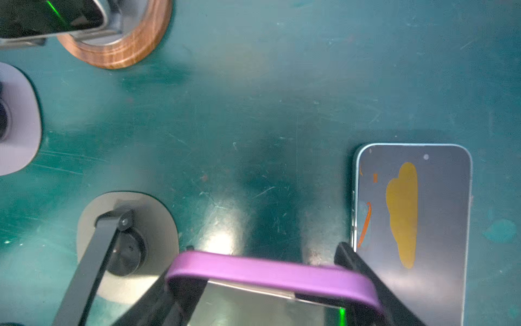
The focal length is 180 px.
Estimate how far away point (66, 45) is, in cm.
13.3
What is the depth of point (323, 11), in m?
0.127
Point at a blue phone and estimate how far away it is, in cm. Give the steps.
Location: (411, 226)
Edge pixels: (351, 231), (467, 235)
Size in pixels = sqrt((467 - 351)**2 + (235 - 231)**2) = 116 px
True size ~ 7.7 cm
Distance = focal length * true size / size in pixels = 180 * 7.7 / 116 = 11.9 cm
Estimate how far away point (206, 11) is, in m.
0.132
